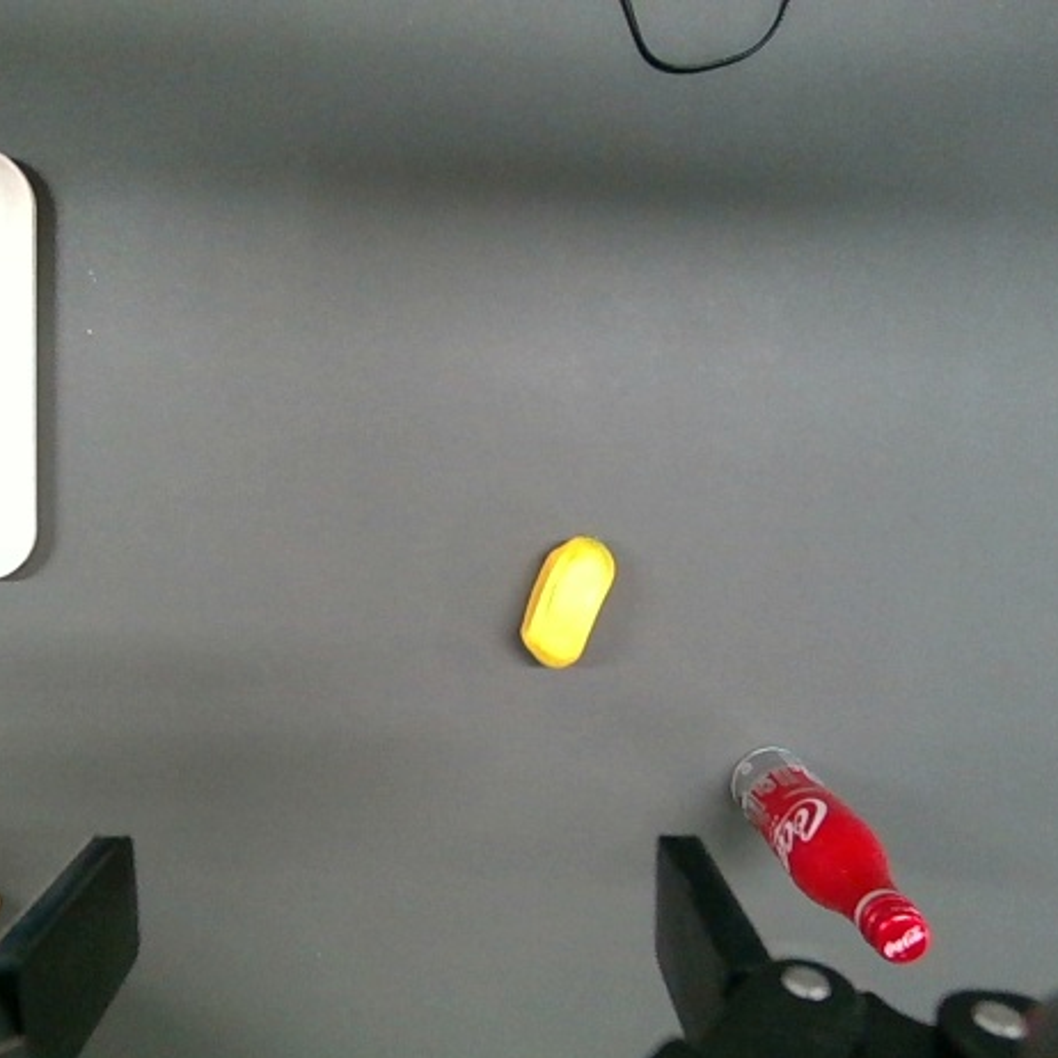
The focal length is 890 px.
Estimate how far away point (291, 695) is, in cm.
58.3
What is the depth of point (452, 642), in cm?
58.0
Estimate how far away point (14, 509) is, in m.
0.56
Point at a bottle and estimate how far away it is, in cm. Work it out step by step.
Position in the image: (830, 857)
Edge pixels: (800, 890), (867, 823)
Size in pixels = sqrt((867 - 800)^2 + (890 - 823)^2) = 95 px
Physical size: about 5.2 cm
Depth = focal length * physical size / size in pixels = 890 * 5.2 / 95 = 48.7 cm
